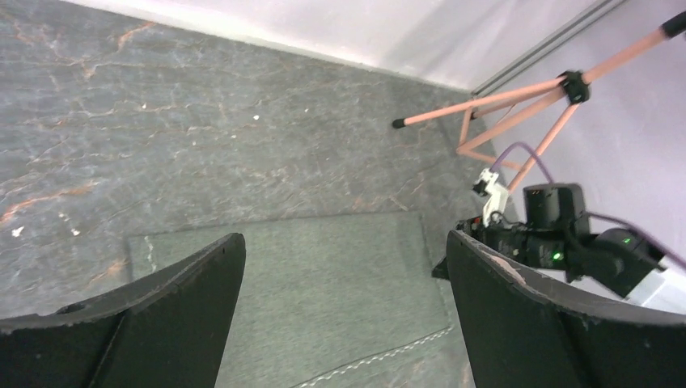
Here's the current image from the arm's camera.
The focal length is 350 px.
Comparing point (245, 298) and point (490, 341), the smaller distance from the camera belongs to point (490, 341).
From the camera's viewpoint, the farther of point (119, 75) and point (664, 120) is point (664, 120).
The distance of point (245, 298) from point (582, 120) is about 79 centimetres.
Measured in 3D, the distance from point (290, 277) to point (490, 341) is 42 centimetres.
The camera sees point (290, 277) at a depth of 50 centimetres.
Between point (120, 36) and point (582, 120), the more distant from the lens is point (582, 120).
The estimated distance from point (664, 120) to point (119, 75) is 92 centimetres.
